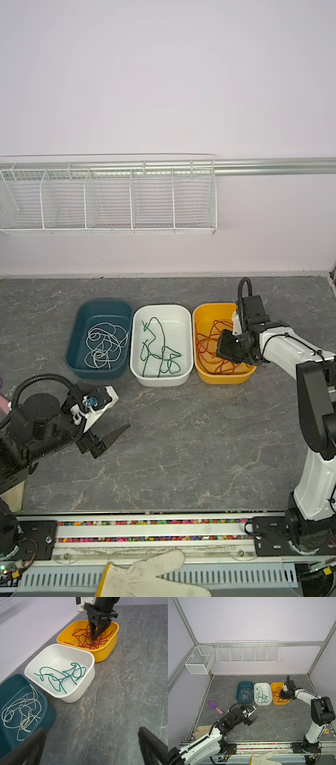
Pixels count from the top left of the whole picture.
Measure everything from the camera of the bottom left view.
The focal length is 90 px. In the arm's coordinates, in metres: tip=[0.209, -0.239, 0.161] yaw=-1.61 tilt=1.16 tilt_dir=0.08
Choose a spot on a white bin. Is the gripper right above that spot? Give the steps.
White bin: pixel (81, 691)
Spot straight below the gripper: (107, 749)
Offset right in the picture: about -0.053 m
Offset up in the picture: about 0.126 m
Picture right, in the arm's axes = (cos(yaw), sin(yaw)) = (cos(-1.61), sin(-1.61)) = (-0.039, -0.999)
Picture up, in the arm's axes = (-sin(yaw), cos(yaw)) = (0.999, -0.039)
Move = offset right * picture right + offset up * picture up = -0.053 * (-0.039, -0.999) + 0.126 * (0.999, -0.039) = (0.128, 0.048) m
Target = tip + move = (0.209, -0.239) + (0.128, 0.048) = (0.337, -0.191) m
Length of the move = sqrt(0.128^2 + 0.048^2) = 0.137 m
Lined up (within 0.02 m)? 0.137 >= 0.02, so no
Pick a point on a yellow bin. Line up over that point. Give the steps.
Yellow bin: pixel (105, 655)
Spot straight below the gripper: (107, 749)
Offset right in the picture: about 0.028 m, after correcting for the viewing angle (in raw pixels, the point is left of the landing spot)
Offset up in the picture: about 0.247 m
Picture right, in the arm's axes = (cos(yaw), sin(yaw)) = (cos(-1.61), sin(-1.61)) = (-0.039, -0.999)
Picture up, in the arm's axes = (-sin(yaw), cos(yaw)) = (0.999, -0.039)
Move = offset right * picture right + offset up * picture up = 0.028 * (-0.039, -0.999) + 0.247 * (0.999, -0.039) = (0.246, -0.038) m
Target = tip + move = (0.209, -0.239) + (0.246, -0.038) = (0.455, -0.277) m
Length of the move = sqrt(0.246^2 + (-0.038)^2) = 0.249 m
Lined up already (within 0.02 m)? 0.249 >= 0.02, so no
